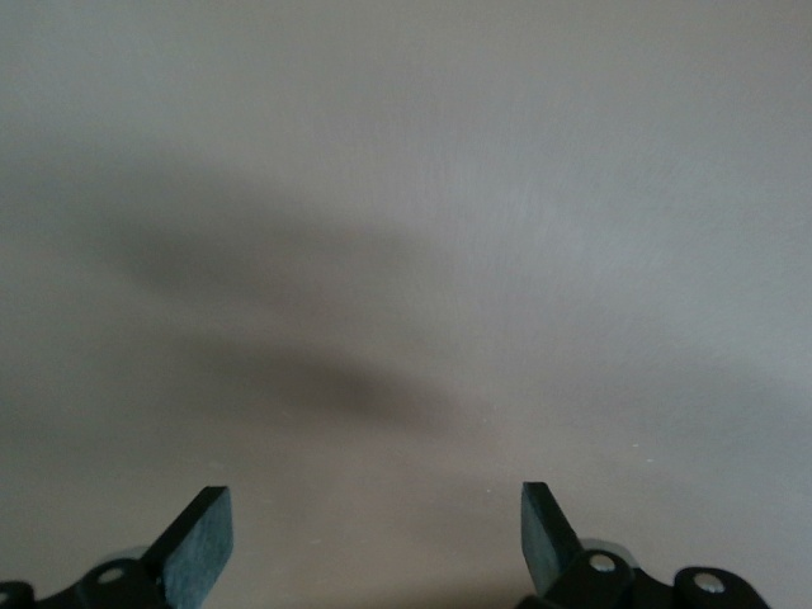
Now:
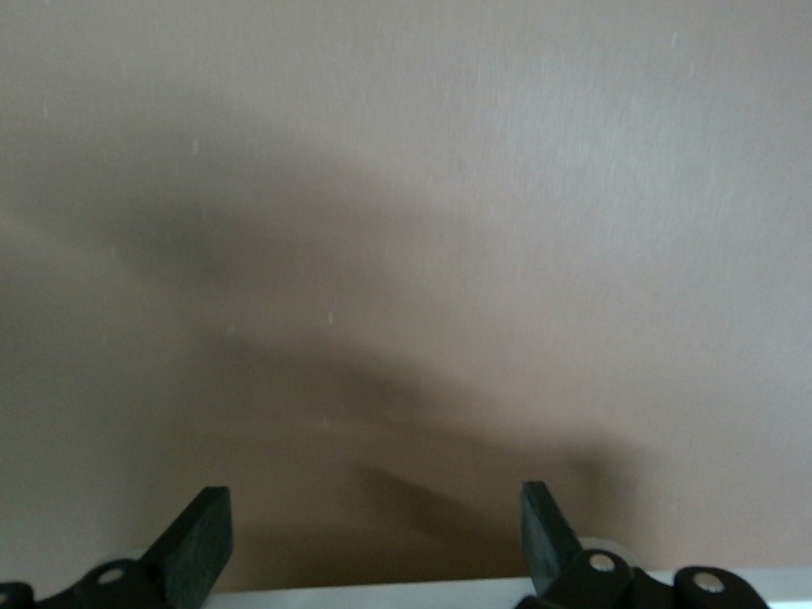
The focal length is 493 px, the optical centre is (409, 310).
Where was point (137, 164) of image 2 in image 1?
[275, 573]
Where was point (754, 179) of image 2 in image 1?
[697, 537]
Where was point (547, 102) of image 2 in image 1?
hidden
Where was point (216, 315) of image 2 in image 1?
out of view
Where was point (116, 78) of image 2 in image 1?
[261, 523]
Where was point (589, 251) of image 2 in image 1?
hidden
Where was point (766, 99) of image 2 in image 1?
[696, 492]
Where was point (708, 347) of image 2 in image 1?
out of view
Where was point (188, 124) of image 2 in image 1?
[311, 546]
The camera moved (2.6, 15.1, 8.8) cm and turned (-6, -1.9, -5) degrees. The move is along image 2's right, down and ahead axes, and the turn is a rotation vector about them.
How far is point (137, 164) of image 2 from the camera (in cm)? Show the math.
Same point in image 1: (275, 573)
Lens distortion: small
With the camera's turn undone = (275, 573) rotated by (6, 1.9, 5) degrees = (279, 497)
Parallax in y = 497 - 164 = 333 px
Pixels from centre = 497 - 310 = 187 px
Depth = (focal length * move down - pixels from centre * move ahead) / parallax = (493 * 15.1 - 187 * 8.8) / 333 = (7444.3 - 1645.6) / 333 = 5798.7 / 333 = 17.4 cm
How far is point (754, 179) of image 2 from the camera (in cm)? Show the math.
Same point in image 1: (697, 537)
Lens distortion: small
With the camera's turn undone = (697, 537) rotated by (6, 1.9, 5) degrees = (688, 505)
Parallax in y = 505 - 179 = 326 px
Pixels from centre = 505 - 310 = 195 px
Depth = (focal length * move down - pixels from centre * move ahead) / parallax = (493 * 15.1 - 195 * 8.8) / 326 = (7444.3 - 1716) / 326 = 5728.3 / 326 = 17.6 cm
